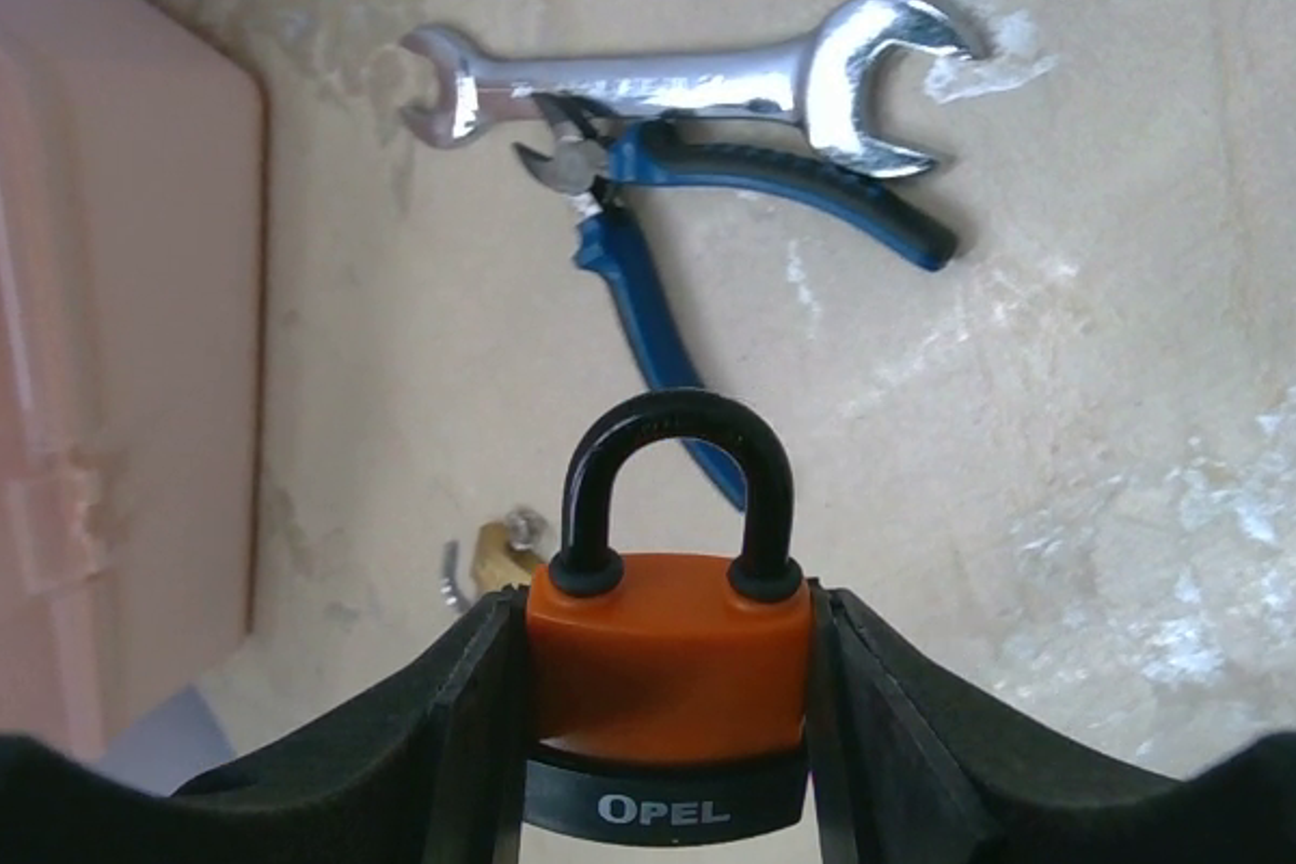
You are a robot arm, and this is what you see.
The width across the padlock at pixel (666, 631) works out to 3.9 cm.
